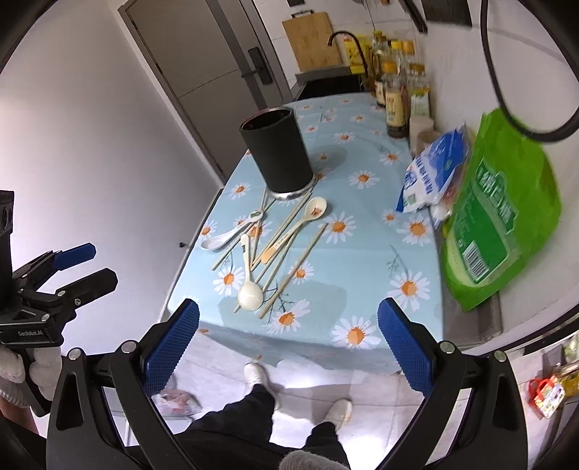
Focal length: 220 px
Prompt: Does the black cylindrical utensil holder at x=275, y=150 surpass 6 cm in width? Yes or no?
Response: Yes.

